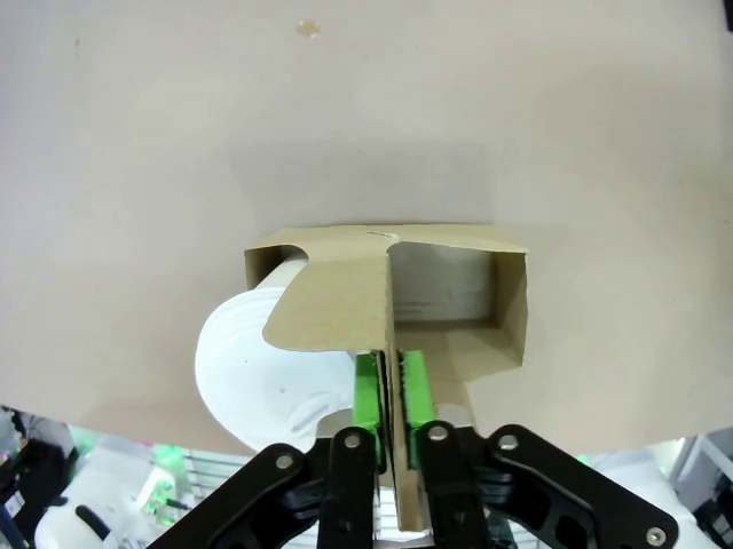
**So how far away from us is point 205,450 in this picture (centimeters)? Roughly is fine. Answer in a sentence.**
Point 205,450 appears at a camera distance of 40 centimeters.

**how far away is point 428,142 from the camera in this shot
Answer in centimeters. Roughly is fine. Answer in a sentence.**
The depth of point 428,142 is 31 centimeters.

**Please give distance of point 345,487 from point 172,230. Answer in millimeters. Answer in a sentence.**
The distance of point 345,487 from point 172,230 is about 316 millimeters.

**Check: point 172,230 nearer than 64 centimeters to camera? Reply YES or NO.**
YES

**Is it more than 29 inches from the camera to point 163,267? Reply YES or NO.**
NO

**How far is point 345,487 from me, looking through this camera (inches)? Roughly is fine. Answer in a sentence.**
Relative to the camera, point 345,487 sits at a depth of 3 inches.

